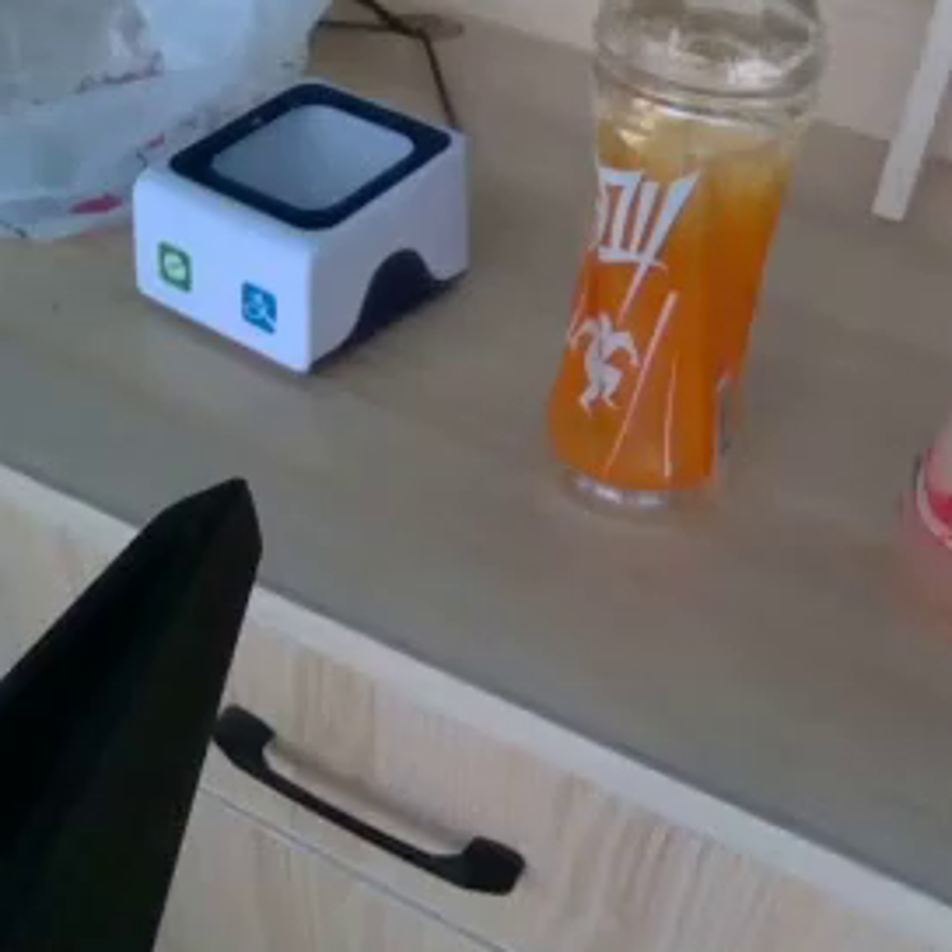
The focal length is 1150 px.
For a two-finger grasp, how wide is the white barcode scanner?
(A) 2 inches (B) 4 inches (C) 9 inches (D) 6 inches
D
